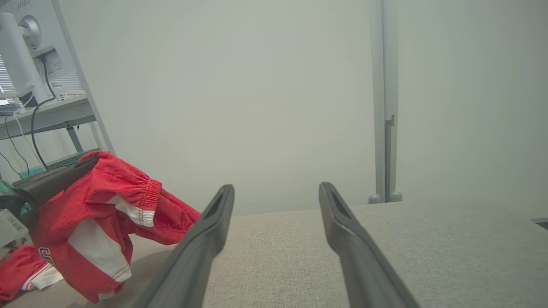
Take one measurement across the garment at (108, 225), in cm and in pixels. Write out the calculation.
Actual size ~ 14.8 cm
Opposite edges: (64, 278), (149, 177)
Apparent size = sqrt((149 - 64)**2 + (278 - 177)**2) = 132 px
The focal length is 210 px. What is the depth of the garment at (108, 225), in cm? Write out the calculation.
Distance from the camera = focal length * actual size / apparent size = 210 * 14.8 / 132 = 23.5 cm
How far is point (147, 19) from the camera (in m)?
0.63
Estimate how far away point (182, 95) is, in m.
0.70
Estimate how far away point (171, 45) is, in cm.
65.1
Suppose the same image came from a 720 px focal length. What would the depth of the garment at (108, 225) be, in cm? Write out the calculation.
Distance from the camera = focal length * actual size / apparent size = 720 * 14.8 / 132 = 80.7 cm
